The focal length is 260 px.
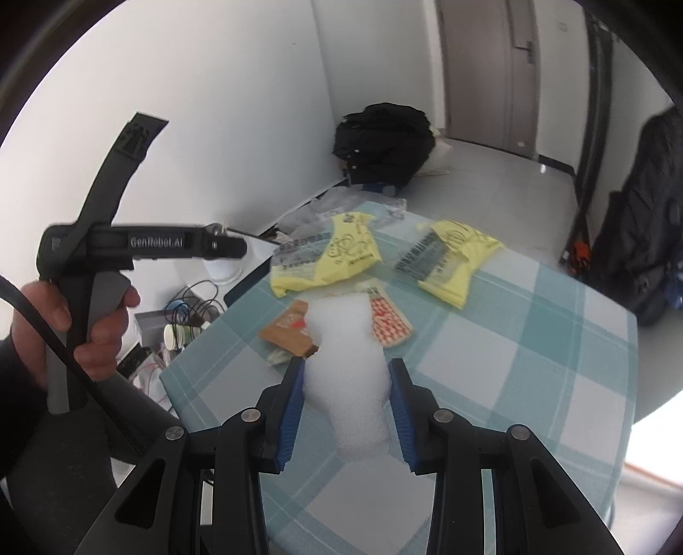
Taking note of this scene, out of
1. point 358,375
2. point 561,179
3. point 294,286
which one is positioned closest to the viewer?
point 358,375

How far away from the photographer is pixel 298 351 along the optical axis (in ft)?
0.718

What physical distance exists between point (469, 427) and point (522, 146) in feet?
8.223

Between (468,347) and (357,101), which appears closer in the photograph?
(468,347)

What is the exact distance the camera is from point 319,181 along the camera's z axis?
119.4cm

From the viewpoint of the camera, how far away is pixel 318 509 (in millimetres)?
145

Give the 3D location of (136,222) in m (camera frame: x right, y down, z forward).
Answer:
(-0.680, -0.240, 0.614)

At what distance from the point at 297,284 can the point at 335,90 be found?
1.236m

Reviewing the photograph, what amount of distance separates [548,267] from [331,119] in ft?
3.914

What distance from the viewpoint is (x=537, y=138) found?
1.465 metres

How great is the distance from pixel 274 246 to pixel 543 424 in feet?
2.594

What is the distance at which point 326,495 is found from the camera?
0.499 feet

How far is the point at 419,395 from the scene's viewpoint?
91mm

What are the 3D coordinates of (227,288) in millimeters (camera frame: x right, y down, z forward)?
(-386, -27, 779)

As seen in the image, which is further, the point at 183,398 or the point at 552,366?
the point at 183,398

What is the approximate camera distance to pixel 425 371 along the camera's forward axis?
209 millimetres

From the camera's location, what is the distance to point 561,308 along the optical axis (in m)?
0.219

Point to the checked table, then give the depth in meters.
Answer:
[504,354], 0.204 meters
